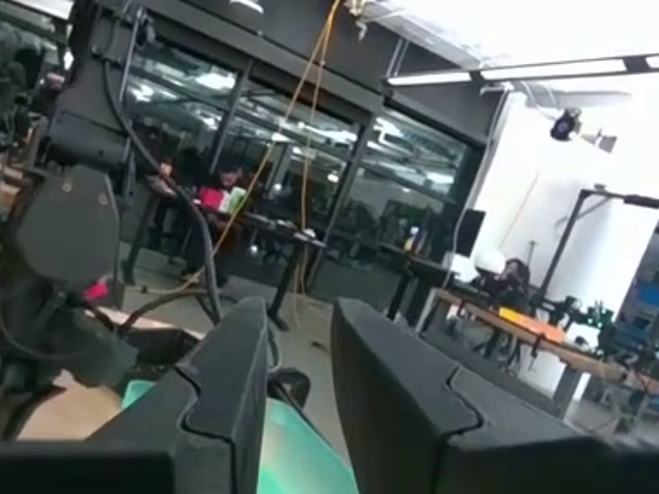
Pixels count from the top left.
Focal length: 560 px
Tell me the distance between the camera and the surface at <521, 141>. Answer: about 5.1 m
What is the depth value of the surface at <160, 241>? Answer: about 4.4 m
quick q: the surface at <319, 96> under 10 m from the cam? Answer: yes
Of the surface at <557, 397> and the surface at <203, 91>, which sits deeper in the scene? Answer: the surface at <203, 91>
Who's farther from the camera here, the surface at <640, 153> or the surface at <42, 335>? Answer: the surface at <640, 153>
